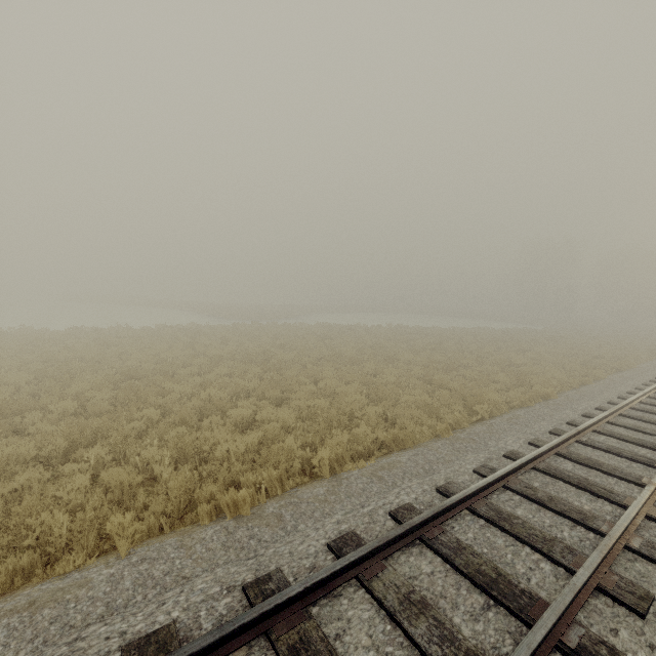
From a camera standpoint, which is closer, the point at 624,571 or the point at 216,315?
the point at 624,571

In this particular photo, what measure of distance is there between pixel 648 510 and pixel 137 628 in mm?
6849

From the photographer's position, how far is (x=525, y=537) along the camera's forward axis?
4.30m

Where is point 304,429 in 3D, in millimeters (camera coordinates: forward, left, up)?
(8062, 567, -2507)

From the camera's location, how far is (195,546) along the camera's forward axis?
4168mm

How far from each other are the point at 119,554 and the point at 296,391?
732cm

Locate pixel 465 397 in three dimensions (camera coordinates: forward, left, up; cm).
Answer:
(1152, -484, -243)

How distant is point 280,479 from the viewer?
19.7ft

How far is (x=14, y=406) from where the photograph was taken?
8453 millimetres

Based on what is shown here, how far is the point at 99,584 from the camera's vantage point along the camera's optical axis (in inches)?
141

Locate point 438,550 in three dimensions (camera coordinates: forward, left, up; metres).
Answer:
(4.01, -1.35, -2.73)

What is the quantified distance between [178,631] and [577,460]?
7.14 m

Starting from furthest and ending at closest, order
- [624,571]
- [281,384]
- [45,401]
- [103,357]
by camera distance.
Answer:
[103,357]
[281,384]
[45,401]
[624,571]

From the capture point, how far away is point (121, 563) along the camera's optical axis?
3.91 m

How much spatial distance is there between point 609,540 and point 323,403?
6.53 metres

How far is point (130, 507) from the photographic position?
533 cm

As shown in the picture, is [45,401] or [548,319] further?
[548,319]

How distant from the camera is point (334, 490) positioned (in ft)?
17.9

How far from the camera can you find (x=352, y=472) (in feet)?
20.4

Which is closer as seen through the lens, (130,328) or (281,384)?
(281,384)

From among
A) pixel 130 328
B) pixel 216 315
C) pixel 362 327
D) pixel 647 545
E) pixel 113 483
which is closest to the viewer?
pixel 647 545
